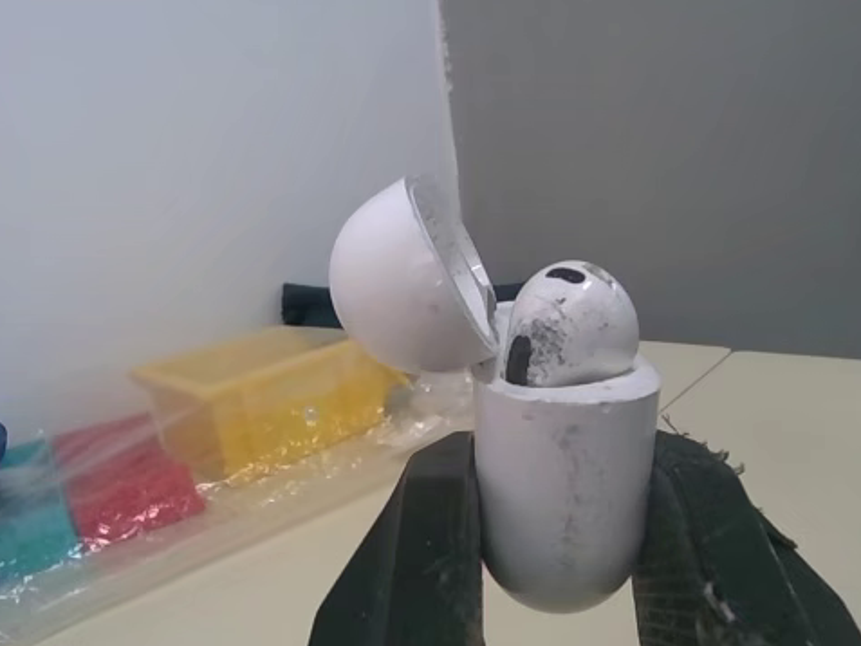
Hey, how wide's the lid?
1.6 centimetres
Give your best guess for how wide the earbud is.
1.4 centimetres
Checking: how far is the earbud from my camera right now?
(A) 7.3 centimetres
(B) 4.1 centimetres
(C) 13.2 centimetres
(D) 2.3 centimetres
A
